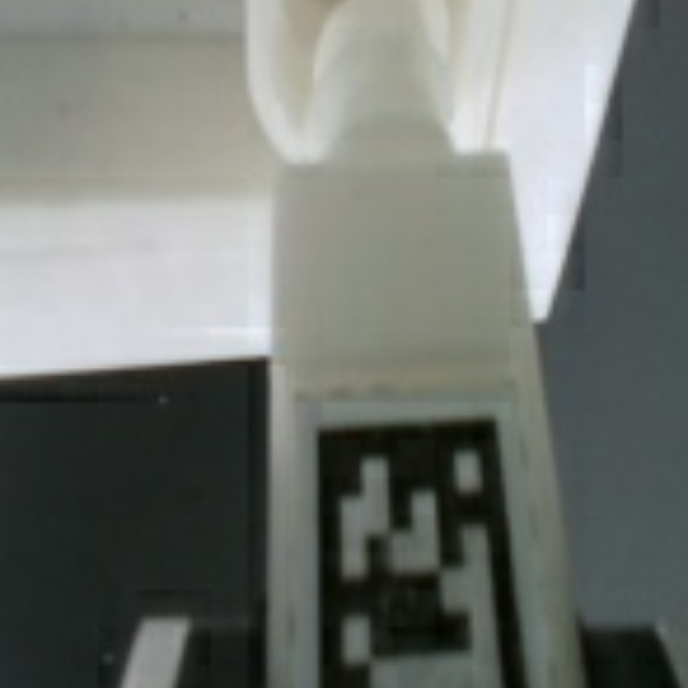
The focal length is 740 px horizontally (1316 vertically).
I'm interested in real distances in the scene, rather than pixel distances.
The direct distance between the spot at pixel (86, 390) and the spot at pixel (124, 306) works out to 7 centimetres.
The extra depth of the spot at pixel (657, 166) over the spot at pixel (470, 77) is 6 centimetres.
The 3D distance between the spot at pixel (470, 77) and the spot at pixel (49, 563) comes to 17 centimetres.
Along the camera's viewing axis, the spot at pixel (86, 390) is 20 centimetres out.
The distance from the camera to the spot at pixel (49, 563) is 24 centimetres.
Measured from the camera, the spot at pixel (582, 442) is 24 centimetres away.
Relative to the camera, the spot at pixel (124, 306) sits at a depth of 14 centimetres.
